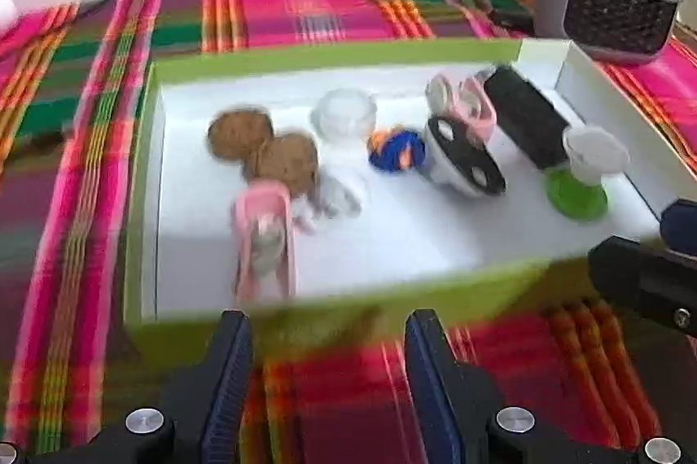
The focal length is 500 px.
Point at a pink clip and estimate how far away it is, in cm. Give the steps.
Location: (261, 211)
Edge pixels: (238, 241), (291, 239)
Apparent size = sqrt((291 - 238)^2 + (241 - 239)^2) = 53 px
True size: about 2.0 cm
Depth = focal length * true size / apparent size = 500 * 2.0 / 53 = 18.9 cm
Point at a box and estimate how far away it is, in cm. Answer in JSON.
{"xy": [424, 247], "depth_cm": 20.1}
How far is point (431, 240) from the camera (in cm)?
20.4
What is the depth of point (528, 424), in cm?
7.4
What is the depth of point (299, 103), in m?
0.26
